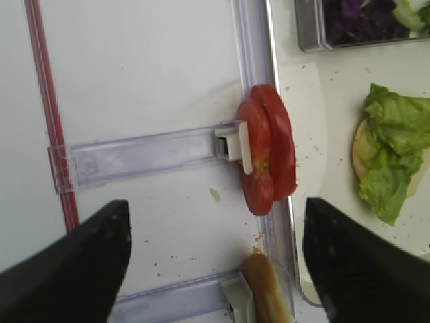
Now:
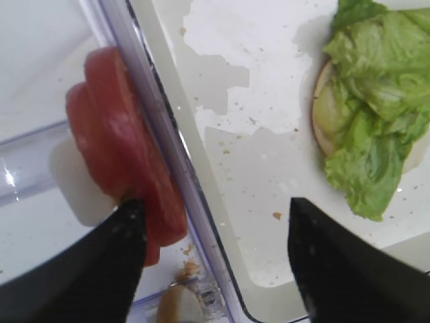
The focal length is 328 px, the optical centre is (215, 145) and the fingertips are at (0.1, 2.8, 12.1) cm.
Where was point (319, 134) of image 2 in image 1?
[357, 162]
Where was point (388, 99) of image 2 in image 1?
[400, 141]
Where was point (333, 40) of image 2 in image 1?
[371, 105]
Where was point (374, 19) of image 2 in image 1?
[393, 97]
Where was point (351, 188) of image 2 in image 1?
[376, 199]
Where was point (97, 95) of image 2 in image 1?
[269, 103]
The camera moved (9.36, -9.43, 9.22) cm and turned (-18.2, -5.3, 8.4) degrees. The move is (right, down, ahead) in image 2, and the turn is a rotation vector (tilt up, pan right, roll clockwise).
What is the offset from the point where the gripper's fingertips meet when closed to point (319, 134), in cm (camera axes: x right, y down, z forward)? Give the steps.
Same point in image 1: (357, 162)
Lens distortion: small
Without the rotation = (357, 162) rotated by (18.2, 5.3, -8.4) degrees = (396, 28)
Disparity in y = 28 − 134 = -106 px
Pixels from centre = 28 − 145 = -117 px
Depth = (focal length × move down − pixels from centre × move ahead) / disparity = (328 × (-9.43) − (-117) × 9.22) / (-106) = (-3093.04 − (-1078.74)) / (-106) = -2014.3 / (-106) = 19.0 cm
Right of the camera = (x − centre x) × depth / focal length = (319 − 215) × 19.0 / 328 = 6.0 cm
Down from the camera = (y − centre y) × depth / focal length = (134 − 145) × 19.0 / 328 = -0.6 cm
Offset = (right, down, depth) − fingertips = (6.0, -0.6, 19.0) − (0.1, 2.8, 12.1) = (5.9, -3.4, 6.9) cm
Is that point where the fingertips would close? no
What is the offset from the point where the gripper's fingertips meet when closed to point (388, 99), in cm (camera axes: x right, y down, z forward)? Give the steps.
Same point in image 1: (400, 141)
Lens distortion: small
Without the rotation = (400, 141) rotated by (18.2, 5.3, -8.4) degrees = (447, -5)
Disparity in y = -5 − 99 = -104 px
Pixels from centre = -5 − 145 = -150 px
Depth = (focal length × move down − pixels from centre × move ahead) / disparity = (328 × (-9.43) − (-150) × 9.22) / (-104) = (-3093.04 − (-1383)) / (-104) = -1710.04 / (-104) = 16.4 cm
Right of the camera = (x − centre x) × depth / focal length = (388 − 215) × 16.4 / 328 = 8.6 cm
Down from the camera = (y − centre y) × depth / focal length = (99 − 145) × 16.4 / 328 = -2.3 cm
Offset = (right, down, depth) − fingertips = (8.6, -2.3, 16.4) − (0.1, 2.8, 12.1) = (8.5, -5.1, 4.3) cm
Is that point where the fingertips would close? no
